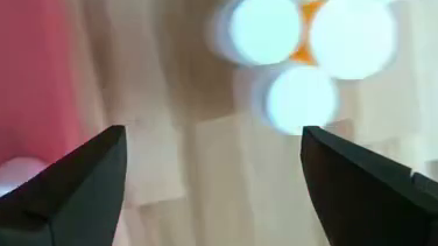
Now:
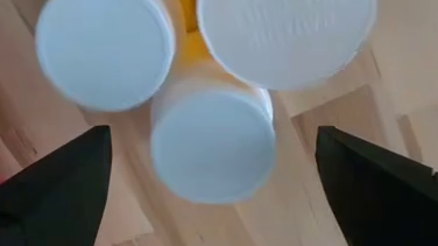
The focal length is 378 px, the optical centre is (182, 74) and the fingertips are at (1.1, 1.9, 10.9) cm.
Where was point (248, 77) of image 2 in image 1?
[327, 67]
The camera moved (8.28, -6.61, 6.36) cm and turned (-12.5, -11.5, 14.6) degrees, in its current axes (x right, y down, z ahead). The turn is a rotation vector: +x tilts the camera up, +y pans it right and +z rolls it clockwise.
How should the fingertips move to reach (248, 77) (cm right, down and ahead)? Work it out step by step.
In image 1: (327, 67)
Lens distortion: small
With the camera's turn undone = (327, 67) rotated by (12.5, 11.5, -14.6) degrees = (412, -75)
Disparity in x = 412 − 248 = 164 px
Pixels from centre = 412 − 182 = 230 px
Depth = (focal length × move right − pixels from centre × move ahead) ÷ disparity = (378 × 8.28 − 230 × 6.36) ÷ 164 = (3129.84 − 1462.8) ÷ 164 = 1667.04 ÷ 164 = 10.2 cm
Right of the camera = (x − centre x) × depth ÷ focal length = (248 − 182) × 10.2 ÷ 378 = 1.8 cm
Down from the camera = (y − centre y) × depth ÷ focal length = (77 − 74) × 10.2 ÷ 378 = 0.1 cm
Offset = (right, down, depth) − fingertips = (1.8, 0.1, 10.2) − (1.1, 1.9, 10.9) = (0.7, -1.8, -0.7) cm
Between the fingers? no
